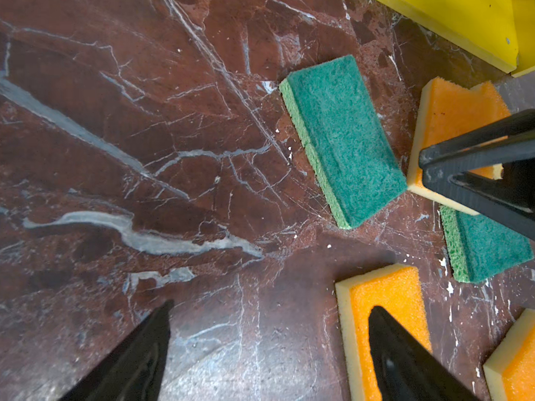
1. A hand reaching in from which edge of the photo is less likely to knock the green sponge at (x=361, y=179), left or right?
left
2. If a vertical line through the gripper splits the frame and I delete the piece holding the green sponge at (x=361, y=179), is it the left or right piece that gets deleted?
right
